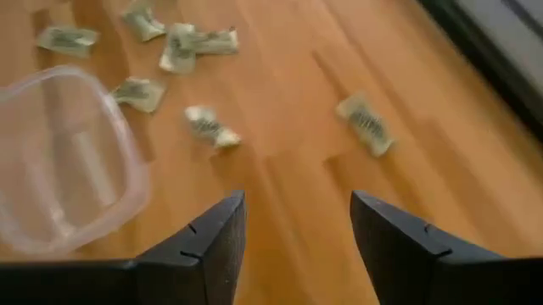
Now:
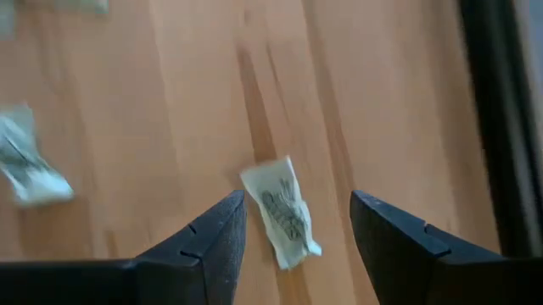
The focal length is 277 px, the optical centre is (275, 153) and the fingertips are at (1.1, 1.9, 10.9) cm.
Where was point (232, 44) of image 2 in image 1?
[307, 50]
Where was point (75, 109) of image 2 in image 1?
[234, 96]
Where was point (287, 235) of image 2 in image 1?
[374, 135]
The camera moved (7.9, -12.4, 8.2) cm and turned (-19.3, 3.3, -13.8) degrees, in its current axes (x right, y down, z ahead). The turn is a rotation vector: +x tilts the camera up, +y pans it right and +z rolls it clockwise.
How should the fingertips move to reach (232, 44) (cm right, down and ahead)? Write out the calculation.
Match in image 1: (307, 50)
Lens distortion: small
With the camera's turn undone = (307, 50) rotated by (19.3, -3.3, 13.8) degrees = (337, -62)
Parallax in y = -62 - 44 = -106 px
Pixels from centre = -62 - 153 = -215 px
Depth = (focal length * move down - pixels from centre * move ahead) / parallax = (277 * (-12.4) - (-215) * 8.2) / (-106) = (-3434.8 - (-1763)) / (-106) = -1671.8 / (-106) = 15.8 cm
Right of the camera = (x - centre x) * depth / focal length = (232 - 275) * 15.8 / 277 = -2.5 cm
Down from the camera = (y - centre y) * depth / focal length = (44 - 153) * 15.8 / 277 = -6.2 cm
Offset = (right, down, depth) - fingertips = (-2.5, -6.2, 15.8) - (1.1, 1.9, 10.9) = (-3.6, -8.1, 4.9) cm
If I closed now, would that point be between the fingertips? no
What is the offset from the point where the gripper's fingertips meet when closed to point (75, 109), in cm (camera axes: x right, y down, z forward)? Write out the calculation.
Match in image 1: (234, 96)
Lens distortion: small
With the camera's turn undone = (234, 96) rotated by (19.3, -3.3, 13.8) degrees = (240, -25)
Parallax in x = 240 - 75 = 165 px
Pixels from centre = 240 - 275 = -35 px
Depth = (focal length * move right - pixels from centre * move ahead) / parallax = (277 * 7.9 - (-35) * 8.2) / 165 = (2188.3 - (-287)) / 165 = 2475.3 / 165 = 15.0 cm
Right of the camera ~ -11.0 cm
Down from the camera ~ -2.4 cm
Offset = (right, down, depth) - fingertips = (-11.0, -2.4, 15.0) - (1.1, 1.9, 10.9) = (-12.1, -4.3, 4.1) cm
If I closed now, would that point be between the fingertips? no
